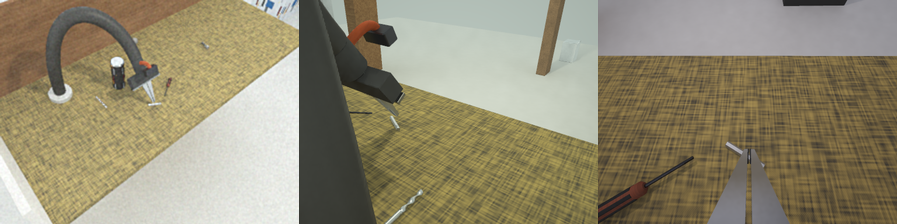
Input: What's the length of the vector from the spot at pixel (785, 110) to the screwdriver at (629, 195)? Reply in plain English.
Output: 0.191 m
Input: How far apart are the spot at pixel (874, 130) and the spot at pixel (698, 145) in real space, point to point? Reply in plain English.
Output: Roughly 0.218 m.
Input: Can you tell how far the spot at pixel (811, 97) is from the camera? Reply in plain English.
Output: About 0.183 m from the camera.
Input: Distance of the screwdriver at (629, 195) from the lens? Reply in plain English.
Output: It's 0.123 m away.
Input: Please tell me the depth of the spot at pixel (874, 157) as seen from the camera. Reply in plain English.
Output: About 0.147 m.
Input: Any idea how far the spot at pixel (890, 33) is from the spot at pixel (651, 84)? Reply in plain English.
Output: Around 1.938 m.
Input: Which object, the spot at pixel (785, 110) or the spot at pixel (890, 33), has more distance to the camera? Reply in plain English.
Output: Looks like the spot at pixel (890, 33).
